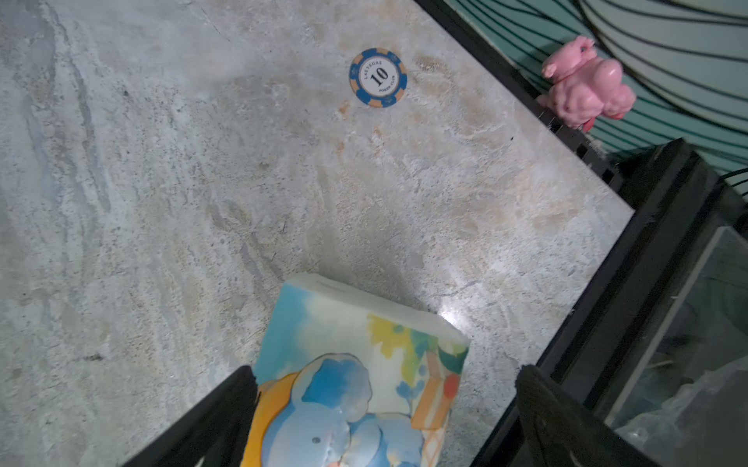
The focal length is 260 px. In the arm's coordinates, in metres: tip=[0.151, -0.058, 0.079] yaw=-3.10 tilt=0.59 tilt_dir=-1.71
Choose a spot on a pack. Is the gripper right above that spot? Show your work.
Pack: pixel (347, 323)
Where the gripper would land: (375, 354)
Error right in the picture: about -0.013 m
Error up in the picture: about 0.013 m
Picture right, in the arm's axes = (cos(yaw), sin(yaw)) = (cos(-3.10), sin(-3.10)) = (-0.999, -0.042)
Picture up, in the arm's axes = (-sin(yaw), cos(yaw)) = (0.042, -0.999)
Move = error right * picture right + error up * picture up = -0.013 * (-0.999, -0.042) + 0.013 * (0.042, -0.999) = (0.014, -0.012) m
New position = tip + move = (0.151, -0.058) + (0.014, -0.012) = (0.165, -0.070) m
Length of the move = sqrt(0.014^2 + (-0.012)^2) = 0.018 m
Lined up (within 0.02 m)? 0.018 < 0.02, so yes
